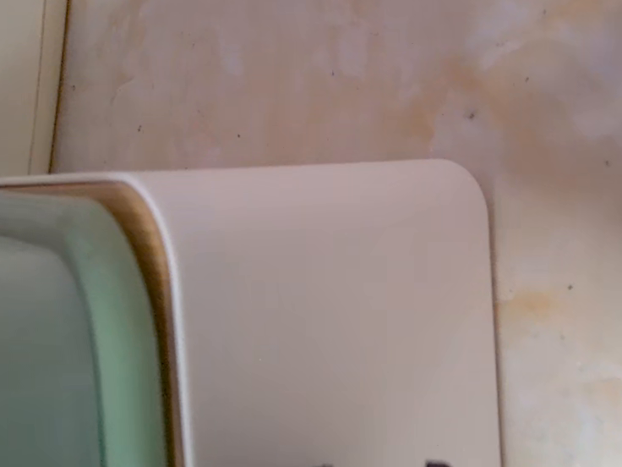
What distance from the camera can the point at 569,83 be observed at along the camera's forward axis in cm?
13.1

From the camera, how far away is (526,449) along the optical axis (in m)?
0.151

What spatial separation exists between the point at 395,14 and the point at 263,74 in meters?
0.065

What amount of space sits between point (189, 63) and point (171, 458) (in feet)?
0.645

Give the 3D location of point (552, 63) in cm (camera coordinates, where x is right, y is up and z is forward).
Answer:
(6.0, 4.0, 13.3)

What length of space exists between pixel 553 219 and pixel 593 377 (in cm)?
3.7

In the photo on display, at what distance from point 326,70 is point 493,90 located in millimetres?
64

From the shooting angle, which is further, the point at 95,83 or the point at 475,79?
the point at 95,83

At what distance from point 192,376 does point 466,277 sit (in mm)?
80

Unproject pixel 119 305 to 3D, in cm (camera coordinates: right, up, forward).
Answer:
(-2.4, -0.8, 7.8)

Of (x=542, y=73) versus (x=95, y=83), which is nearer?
(x=542, y=73)

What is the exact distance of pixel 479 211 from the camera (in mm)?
147

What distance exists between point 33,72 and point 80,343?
293 mm

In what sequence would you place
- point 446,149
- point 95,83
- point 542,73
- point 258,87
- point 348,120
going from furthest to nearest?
point 95,83 → point 258,87 → point 348,120 → point 446,149 → point 542,73

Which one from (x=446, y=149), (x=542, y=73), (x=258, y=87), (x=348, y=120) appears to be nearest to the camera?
(x=542, y=73)

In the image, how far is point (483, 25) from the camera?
0.146m

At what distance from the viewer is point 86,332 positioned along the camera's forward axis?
0.079m

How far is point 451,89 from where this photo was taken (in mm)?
155

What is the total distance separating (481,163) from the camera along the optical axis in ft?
0.495

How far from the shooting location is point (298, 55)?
7.84 inches

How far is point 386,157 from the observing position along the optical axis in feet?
0.574

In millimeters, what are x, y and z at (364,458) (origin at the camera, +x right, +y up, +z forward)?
(11, -38, 106)

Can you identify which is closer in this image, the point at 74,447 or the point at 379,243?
the point at 74,447
